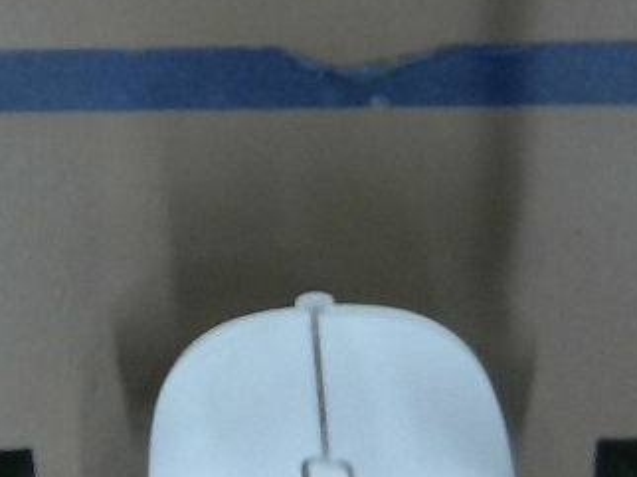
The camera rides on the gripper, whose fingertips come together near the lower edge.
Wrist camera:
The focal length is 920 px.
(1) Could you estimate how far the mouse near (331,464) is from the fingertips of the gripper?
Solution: 0.9 inches
